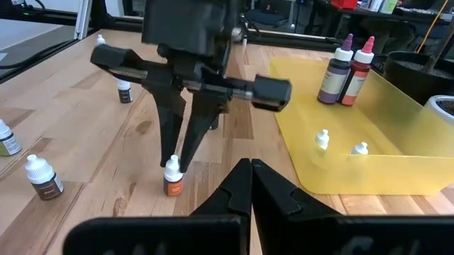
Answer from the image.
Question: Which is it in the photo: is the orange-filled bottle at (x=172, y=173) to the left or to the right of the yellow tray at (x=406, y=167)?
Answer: Left.

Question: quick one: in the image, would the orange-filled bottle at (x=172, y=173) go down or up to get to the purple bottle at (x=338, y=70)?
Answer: Up.

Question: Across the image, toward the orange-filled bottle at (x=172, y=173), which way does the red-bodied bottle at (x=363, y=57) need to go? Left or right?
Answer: Left.

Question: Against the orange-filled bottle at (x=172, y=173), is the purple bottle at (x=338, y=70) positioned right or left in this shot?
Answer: Right.

